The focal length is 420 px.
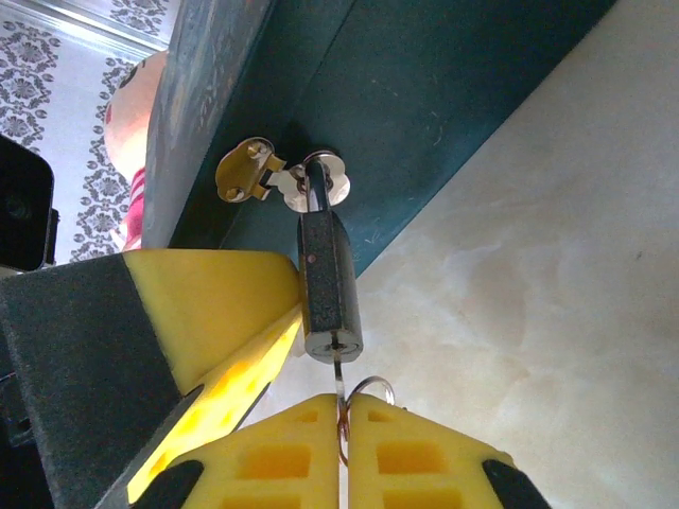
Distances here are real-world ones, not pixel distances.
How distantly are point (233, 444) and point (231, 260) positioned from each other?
0.044 m

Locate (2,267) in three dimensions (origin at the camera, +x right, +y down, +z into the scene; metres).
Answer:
(-0.106, 0.003, 0.130)

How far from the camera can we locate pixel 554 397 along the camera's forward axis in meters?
0.098

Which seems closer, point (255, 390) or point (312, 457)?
point (312, 457)

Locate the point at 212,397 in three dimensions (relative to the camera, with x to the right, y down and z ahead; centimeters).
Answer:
(-2.7, 2.9, 8.7)

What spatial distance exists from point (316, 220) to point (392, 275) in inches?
2.47

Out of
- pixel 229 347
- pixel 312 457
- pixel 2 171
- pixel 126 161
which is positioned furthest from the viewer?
pixel 126 161

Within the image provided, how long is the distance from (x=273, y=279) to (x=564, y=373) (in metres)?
0.072

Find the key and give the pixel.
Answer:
[337, 380]

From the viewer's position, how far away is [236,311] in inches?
3.62

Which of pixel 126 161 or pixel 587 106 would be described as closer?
pixel 587 106

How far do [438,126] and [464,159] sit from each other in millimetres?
20

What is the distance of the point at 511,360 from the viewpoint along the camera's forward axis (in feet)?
0.355

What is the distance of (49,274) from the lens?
8.4cm

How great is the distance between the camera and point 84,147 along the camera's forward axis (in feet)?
2.162

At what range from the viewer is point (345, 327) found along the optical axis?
0.284 feet

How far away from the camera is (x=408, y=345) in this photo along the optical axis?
141 mm

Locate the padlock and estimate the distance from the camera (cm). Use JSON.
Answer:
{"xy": [328, 286], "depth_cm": 9.1}

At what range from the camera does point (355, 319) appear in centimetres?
9.2
